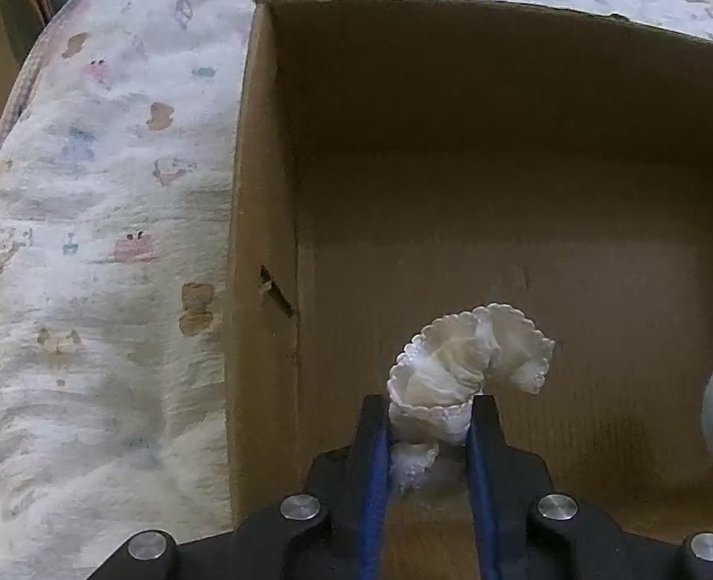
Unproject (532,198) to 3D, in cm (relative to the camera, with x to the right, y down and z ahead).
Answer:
(8.7, -4.6, 23.8)

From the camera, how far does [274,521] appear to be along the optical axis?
3.04 inches

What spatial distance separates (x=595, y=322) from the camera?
22.2 cm

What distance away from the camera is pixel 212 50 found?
1.243 ft

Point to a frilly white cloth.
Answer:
(470, 368)

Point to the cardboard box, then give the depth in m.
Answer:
[601,64], 0.166 m

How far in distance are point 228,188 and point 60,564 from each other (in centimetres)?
22.0

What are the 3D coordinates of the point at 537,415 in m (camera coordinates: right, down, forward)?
(0.079, 0.056, 0.210)

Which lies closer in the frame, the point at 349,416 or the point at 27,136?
the point at 349,416

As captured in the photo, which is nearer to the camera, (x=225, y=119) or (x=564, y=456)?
(x=564, y=456)

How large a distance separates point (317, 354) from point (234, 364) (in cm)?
10.4

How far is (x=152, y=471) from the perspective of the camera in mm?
208

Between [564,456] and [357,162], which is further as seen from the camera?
[357,162]

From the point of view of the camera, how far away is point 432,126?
22.0cm

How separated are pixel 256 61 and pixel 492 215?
0.14 meters

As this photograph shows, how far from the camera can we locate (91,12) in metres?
0.33

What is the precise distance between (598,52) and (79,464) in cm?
28.1

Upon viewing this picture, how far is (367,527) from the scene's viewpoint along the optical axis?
0.08 meters

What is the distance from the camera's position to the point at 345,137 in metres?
0.23
